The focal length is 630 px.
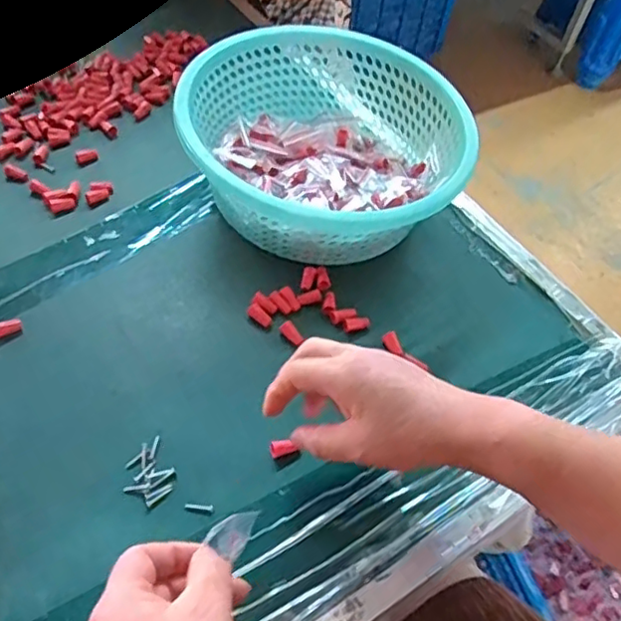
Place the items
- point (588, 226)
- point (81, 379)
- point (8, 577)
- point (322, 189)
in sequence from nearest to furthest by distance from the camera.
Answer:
point (8, 577) < point (81, 379) < point (322, 189) < point (588, 226)

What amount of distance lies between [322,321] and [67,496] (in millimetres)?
250

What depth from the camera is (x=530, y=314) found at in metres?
0.585

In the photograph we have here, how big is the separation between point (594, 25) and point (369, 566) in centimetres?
219.0

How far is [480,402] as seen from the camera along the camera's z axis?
1.248ft

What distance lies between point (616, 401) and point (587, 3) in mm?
1968

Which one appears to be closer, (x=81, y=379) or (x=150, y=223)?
(x=81, y=379)

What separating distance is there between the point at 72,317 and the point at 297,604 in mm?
304

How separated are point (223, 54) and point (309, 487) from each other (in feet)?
1.366

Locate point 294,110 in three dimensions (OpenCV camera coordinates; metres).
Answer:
(-0.018, -0.223, 0.703)

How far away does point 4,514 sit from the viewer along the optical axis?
1.467ft

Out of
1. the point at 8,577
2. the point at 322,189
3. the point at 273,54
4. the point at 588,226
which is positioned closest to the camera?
the point at 8,577

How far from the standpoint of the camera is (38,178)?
64.8cm

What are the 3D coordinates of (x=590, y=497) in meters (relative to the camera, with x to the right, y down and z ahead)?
(0.154, 0.102, 0.346)

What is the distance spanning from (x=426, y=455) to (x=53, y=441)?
0.287 metres

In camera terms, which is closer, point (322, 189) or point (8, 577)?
point (8, 577)

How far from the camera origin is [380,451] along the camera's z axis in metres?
0.380

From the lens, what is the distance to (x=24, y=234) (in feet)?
1.987

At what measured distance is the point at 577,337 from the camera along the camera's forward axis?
0.575 meters

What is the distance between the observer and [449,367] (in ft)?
1.844

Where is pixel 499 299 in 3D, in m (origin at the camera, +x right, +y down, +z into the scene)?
(0.180, -0.011, 0.600)

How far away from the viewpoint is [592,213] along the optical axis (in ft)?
6.064

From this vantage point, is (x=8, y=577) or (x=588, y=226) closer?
(x=8, y=577)
